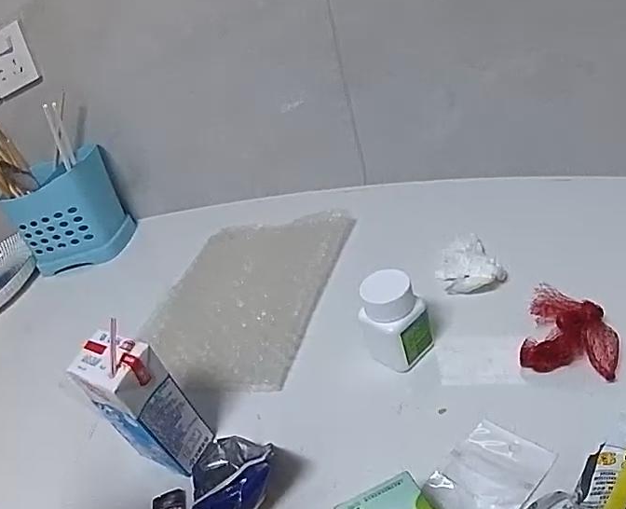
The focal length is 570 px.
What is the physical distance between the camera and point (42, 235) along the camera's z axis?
715 mm

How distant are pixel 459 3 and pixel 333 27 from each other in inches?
4.82

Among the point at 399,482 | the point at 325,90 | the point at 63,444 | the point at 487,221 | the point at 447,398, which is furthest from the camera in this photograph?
the point at 325,90

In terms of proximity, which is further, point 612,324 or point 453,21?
point 453,21

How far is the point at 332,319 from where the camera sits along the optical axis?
494mm

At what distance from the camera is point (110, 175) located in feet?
2.420

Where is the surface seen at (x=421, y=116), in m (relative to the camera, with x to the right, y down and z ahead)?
(0.104, -0.145, 0.578)

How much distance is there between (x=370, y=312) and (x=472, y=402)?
3.80 inches

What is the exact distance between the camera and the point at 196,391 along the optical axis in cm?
47.9

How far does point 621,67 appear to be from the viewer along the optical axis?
476 millimetres

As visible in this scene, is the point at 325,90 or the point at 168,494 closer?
the point at 168,494

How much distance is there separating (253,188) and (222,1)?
233 millimetres

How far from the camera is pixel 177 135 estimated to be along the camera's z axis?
26.56 inches

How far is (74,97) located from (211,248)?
27.8 centimetres

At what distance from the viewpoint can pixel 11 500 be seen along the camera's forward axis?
45.8cm

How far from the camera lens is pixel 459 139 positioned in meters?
0.583

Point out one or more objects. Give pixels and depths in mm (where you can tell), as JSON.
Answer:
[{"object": "clear bag", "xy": [494, 475]}, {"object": "crumpled tissue", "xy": [473, 264], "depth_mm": 463}, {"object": "white bottle", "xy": [395, 322], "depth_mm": 399}]

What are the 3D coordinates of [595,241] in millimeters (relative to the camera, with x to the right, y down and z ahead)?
(252, -19, 477)
